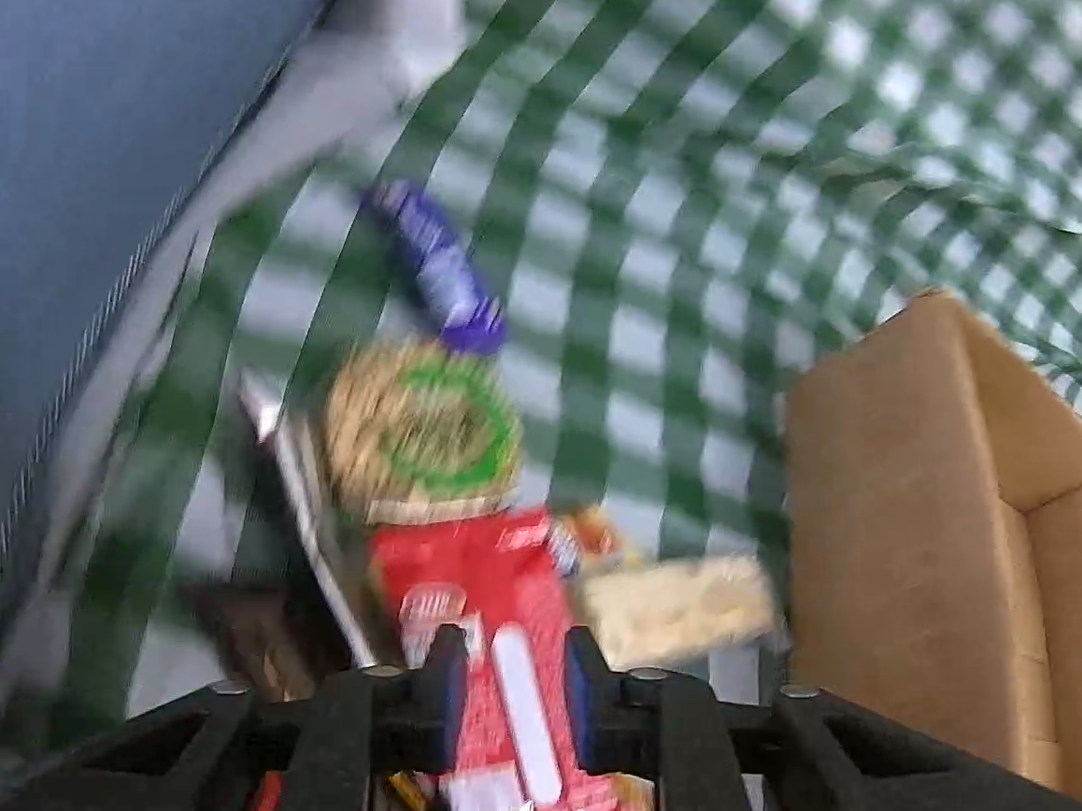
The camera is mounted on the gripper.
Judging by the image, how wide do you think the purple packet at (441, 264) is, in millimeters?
27 mm
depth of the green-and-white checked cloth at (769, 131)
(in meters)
0.438 m
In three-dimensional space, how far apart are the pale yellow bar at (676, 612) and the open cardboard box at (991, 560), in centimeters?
13.6 cm
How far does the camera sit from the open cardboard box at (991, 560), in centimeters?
23.2 cm
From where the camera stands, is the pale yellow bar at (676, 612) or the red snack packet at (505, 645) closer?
the red snack packet
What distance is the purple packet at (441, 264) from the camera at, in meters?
0.296 m
